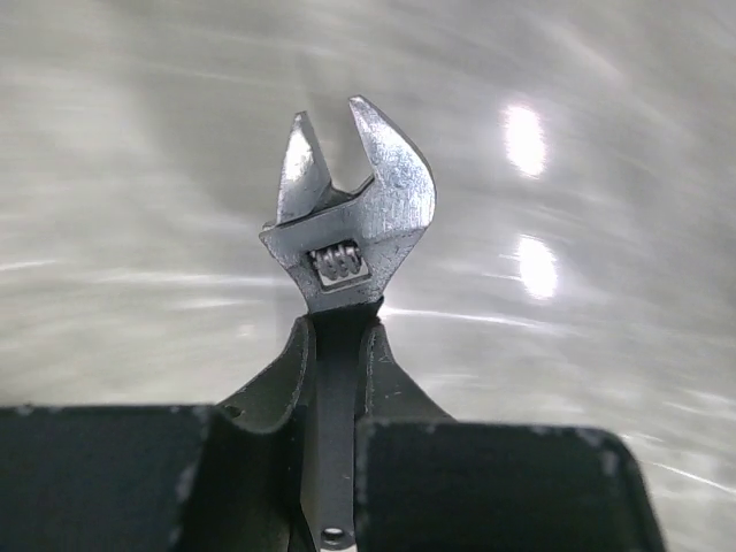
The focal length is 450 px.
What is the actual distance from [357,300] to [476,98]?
0.10 metres

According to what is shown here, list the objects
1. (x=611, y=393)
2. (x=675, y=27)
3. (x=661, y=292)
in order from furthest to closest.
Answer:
(x=611, y=393)
(x=661, y=292)
(x=675, y=27)

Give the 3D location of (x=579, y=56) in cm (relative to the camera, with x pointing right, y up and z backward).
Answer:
(8.3, 8.7, -17.4)

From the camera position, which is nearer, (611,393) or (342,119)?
(342,119)

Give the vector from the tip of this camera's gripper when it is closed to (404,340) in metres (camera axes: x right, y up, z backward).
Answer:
(0.025, -0.013, -0.073)

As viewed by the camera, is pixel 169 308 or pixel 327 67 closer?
pixel 327 67

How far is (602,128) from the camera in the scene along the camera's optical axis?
18.3 centimetres

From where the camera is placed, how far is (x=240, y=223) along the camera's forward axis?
20.5cm

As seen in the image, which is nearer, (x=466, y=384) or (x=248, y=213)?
(x=248, y=213)

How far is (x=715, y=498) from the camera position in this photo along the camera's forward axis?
251 millimetres

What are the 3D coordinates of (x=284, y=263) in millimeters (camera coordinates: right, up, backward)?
(-24, 4, -130)

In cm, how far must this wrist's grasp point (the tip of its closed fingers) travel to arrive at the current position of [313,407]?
7.1

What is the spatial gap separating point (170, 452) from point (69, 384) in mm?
259

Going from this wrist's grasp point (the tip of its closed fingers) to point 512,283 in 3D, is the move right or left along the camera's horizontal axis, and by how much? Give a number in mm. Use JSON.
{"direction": "right", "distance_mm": 74}

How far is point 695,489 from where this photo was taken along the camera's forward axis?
249 millimetres

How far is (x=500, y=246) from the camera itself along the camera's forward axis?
20.3 cm

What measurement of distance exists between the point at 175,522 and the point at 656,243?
0.734 feet

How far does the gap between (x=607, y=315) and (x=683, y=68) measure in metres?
0.11

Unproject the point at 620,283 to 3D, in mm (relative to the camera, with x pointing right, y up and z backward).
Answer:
(118, -2, -207)

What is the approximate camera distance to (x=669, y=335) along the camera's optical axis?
21.5 centimetres

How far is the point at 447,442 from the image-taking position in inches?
1.27

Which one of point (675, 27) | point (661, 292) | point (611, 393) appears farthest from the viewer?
point (611, 393)

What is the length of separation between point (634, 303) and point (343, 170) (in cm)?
14.9

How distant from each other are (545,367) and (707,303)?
0.08 m

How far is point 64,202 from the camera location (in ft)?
0.67

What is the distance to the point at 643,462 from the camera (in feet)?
0.80

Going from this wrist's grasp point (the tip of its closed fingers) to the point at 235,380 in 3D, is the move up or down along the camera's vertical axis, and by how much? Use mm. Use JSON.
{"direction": "down", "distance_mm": 35}
